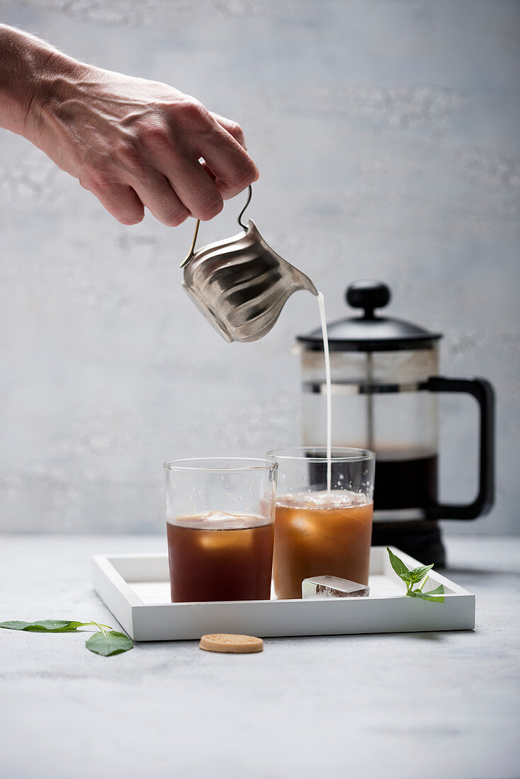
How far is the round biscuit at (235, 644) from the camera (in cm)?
106.5
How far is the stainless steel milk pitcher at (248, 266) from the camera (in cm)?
114.0
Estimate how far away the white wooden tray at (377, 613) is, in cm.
109.9
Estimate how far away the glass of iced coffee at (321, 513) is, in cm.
115.6
